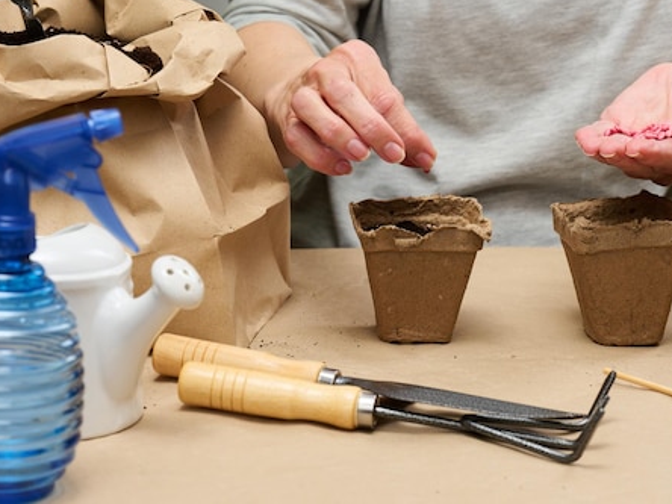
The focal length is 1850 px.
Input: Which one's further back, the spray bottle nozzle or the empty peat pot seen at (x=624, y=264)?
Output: the empty peat pot
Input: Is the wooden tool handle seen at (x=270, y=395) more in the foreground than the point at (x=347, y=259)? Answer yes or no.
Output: yes
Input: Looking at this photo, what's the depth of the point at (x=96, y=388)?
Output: 95.7 cm
